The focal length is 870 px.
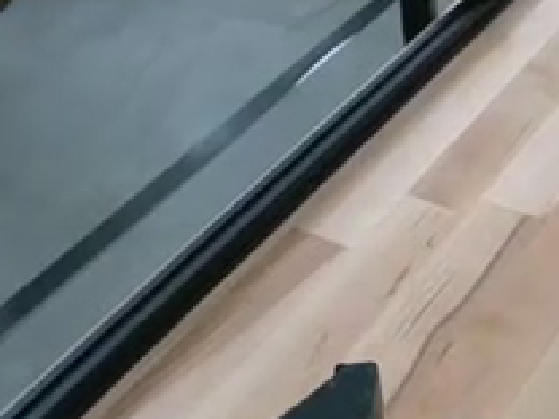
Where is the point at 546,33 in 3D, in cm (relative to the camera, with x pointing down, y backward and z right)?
(-12.9, -62.3, 19.6)

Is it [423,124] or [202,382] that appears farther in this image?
[423,124]

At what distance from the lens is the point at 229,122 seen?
2.202 meters

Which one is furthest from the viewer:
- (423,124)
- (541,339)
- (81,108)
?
(81,108)

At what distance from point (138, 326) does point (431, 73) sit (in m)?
0.278

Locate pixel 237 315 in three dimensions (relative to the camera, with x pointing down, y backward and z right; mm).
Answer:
(57, -474, -20)

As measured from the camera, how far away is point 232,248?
506mm

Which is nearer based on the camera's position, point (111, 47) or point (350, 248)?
point (350, 248)

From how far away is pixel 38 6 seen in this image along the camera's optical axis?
2.971 meters

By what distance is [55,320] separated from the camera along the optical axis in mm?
1792

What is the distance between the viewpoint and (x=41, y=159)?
7.416ft

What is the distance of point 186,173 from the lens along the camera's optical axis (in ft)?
6.821

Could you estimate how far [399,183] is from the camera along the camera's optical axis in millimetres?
528

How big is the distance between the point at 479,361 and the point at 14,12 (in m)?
2.806

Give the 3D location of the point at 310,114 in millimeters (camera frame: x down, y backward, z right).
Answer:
(-231, -2155, 83)

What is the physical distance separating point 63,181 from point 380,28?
0.921 metres

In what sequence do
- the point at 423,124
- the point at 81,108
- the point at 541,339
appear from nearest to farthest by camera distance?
the point at 541,339
the point at 423,124
the point at 81,108

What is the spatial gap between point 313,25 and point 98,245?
3.080 feet

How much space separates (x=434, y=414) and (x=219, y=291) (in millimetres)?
151

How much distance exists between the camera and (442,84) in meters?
0.600

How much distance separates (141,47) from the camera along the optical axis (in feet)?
8.539

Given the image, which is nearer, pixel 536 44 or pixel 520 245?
pixel 520 245

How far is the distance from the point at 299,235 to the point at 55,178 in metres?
1.754
